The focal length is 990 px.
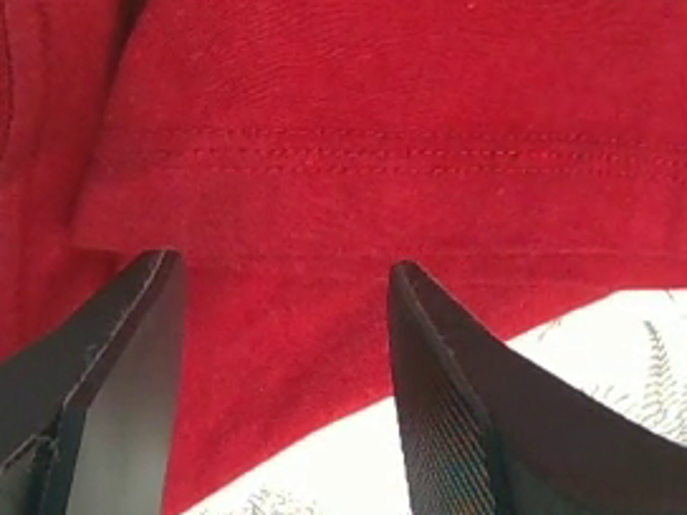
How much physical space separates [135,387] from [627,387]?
0.223 m

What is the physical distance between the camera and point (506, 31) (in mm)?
195

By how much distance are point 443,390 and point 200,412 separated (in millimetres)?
106

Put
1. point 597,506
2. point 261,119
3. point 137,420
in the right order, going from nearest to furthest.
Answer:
1. point 597,506
2. point 137,420
3. point 261,119

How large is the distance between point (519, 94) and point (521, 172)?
0.053 ft

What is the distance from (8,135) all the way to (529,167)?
0.347 feet

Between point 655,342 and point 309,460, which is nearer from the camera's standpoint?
point 309,460

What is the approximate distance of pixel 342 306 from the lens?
199mm

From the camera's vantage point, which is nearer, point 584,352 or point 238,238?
point 238,238

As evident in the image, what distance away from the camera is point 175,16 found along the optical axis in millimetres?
156

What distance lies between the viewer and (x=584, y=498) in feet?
0.200

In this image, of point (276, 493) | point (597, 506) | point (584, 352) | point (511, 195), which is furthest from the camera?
point (584, 352)

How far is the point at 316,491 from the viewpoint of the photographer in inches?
10.11

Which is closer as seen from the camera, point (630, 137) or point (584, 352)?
point (630, 137)

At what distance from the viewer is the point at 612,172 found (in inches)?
8.58

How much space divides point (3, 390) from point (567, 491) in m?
0.053

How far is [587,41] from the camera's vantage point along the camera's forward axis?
0.206 meters

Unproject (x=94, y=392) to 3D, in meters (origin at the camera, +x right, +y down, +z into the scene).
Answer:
(-0.023, 0.012, 0.092)

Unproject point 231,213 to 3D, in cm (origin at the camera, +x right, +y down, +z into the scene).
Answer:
(-2.0, -0.8, 17.9)

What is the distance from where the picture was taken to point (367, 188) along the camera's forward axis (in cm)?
19.1

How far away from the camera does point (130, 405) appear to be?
0.106m

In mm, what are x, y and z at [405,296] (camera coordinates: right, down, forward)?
(8, 5, 126)

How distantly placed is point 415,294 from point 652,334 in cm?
19.2
